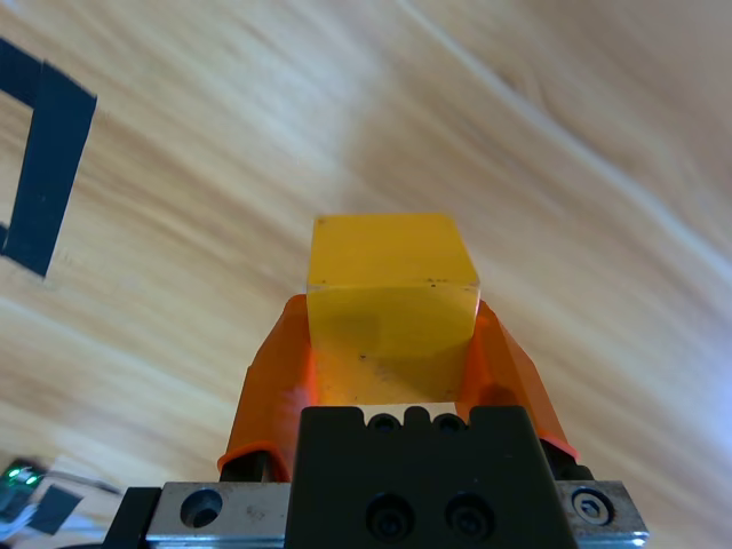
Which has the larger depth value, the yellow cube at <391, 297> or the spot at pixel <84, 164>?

The spot at pixel <84, 164>.

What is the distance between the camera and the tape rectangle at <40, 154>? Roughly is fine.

About 18 centimetres.

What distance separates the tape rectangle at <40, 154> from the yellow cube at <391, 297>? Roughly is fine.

About 16 centimetres.

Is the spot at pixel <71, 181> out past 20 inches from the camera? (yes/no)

No.

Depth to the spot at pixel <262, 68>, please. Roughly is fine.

About 15 centimetres.

